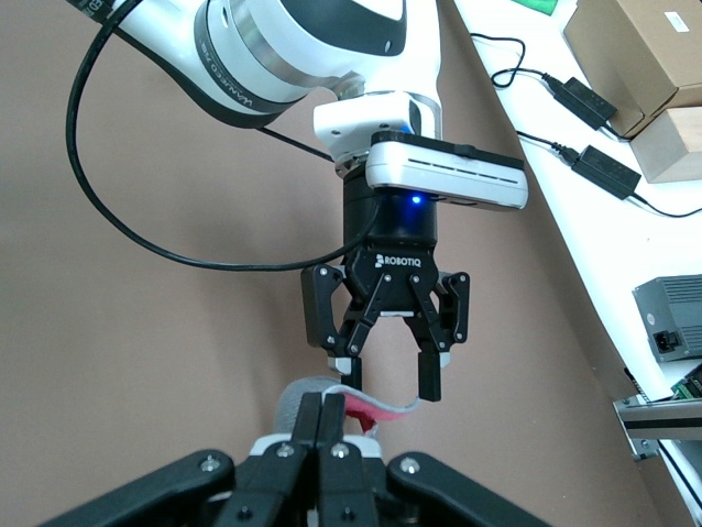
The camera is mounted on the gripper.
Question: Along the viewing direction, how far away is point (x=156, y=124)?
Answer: Depth: 70 centimeters.

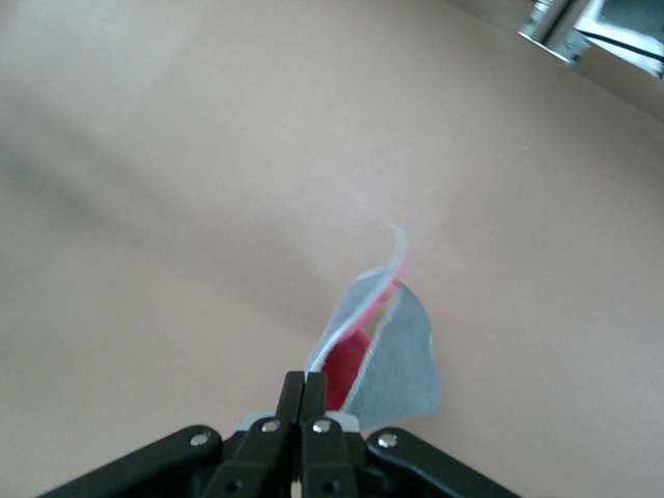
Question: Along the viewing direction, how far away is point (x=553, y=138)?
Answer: Depth: 51 centimeters.

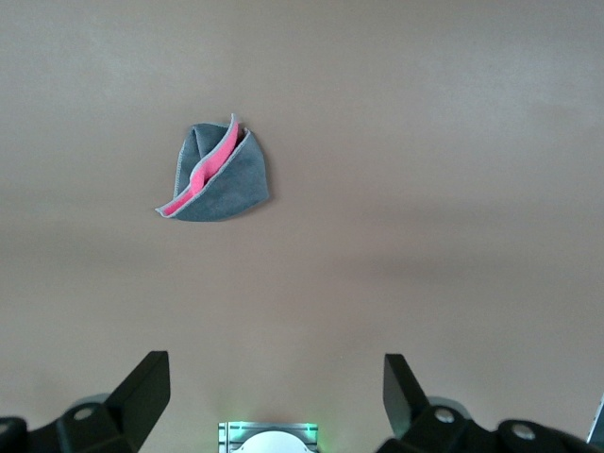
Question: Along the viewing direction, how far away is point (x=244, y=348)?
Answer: Depth: 67 centimeters.

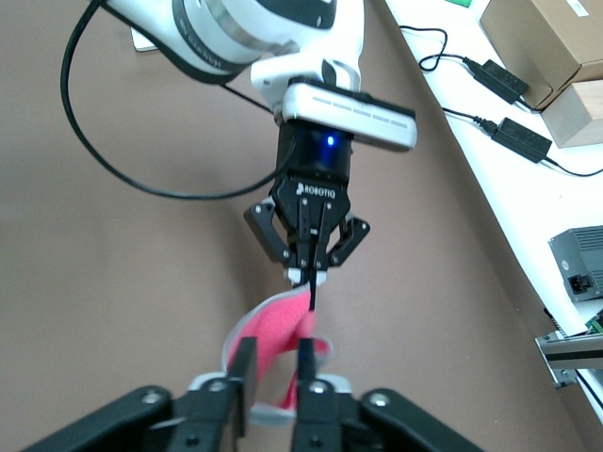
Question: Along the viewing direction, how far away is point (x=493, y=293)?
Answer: Depth: 63 centimeters.

